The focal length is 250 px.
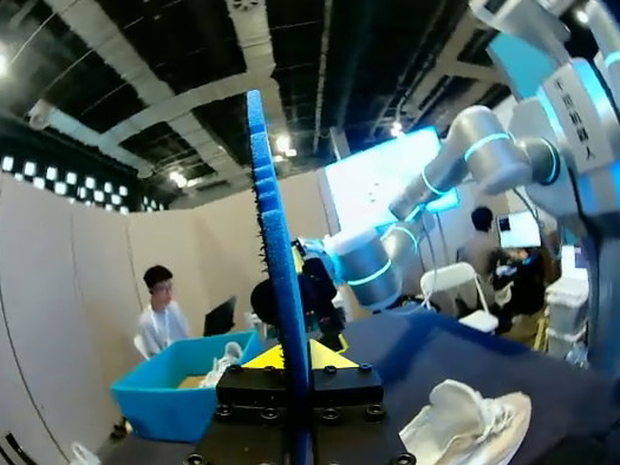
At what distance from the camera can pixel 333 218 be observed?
2.411 metres

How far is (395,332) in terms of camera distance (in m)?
0.782

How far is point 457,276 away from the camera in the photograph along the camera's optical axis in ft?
4.987

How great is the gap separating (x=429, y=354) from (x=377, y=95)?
526.7 cm

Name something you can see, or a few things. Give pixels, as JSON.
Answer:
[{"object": "blue brush", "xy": [278, 250]}]

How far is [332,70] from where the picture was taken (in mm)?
3788

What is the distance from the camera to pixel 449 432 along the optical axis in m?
0.210

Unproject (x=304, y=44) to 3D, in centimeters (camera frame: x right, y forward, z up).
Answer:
(-7.0, 313.5, 299.5)

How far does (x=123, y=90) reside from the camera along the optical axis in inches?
106.38

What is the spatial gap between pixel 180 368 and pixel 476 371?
2.796 ft

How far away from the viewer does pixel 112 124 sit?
3229mm

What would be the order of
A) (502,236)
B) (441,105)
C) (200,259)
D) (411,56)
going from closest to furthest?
(502,236) → (200,259) → (411,56) → (441,105)

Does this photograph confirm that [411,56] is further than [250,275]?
Yes

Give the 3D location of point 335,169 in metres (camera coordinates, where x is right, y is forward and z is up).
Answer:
(0.235, 2.200, 0.571)

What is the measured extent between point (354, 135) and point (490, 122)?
19.078 ft

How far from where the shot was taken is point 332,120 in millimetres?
5237

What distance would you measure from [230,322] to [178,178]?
5.447 meters

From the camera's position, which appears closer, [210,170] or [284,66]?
[284,66]
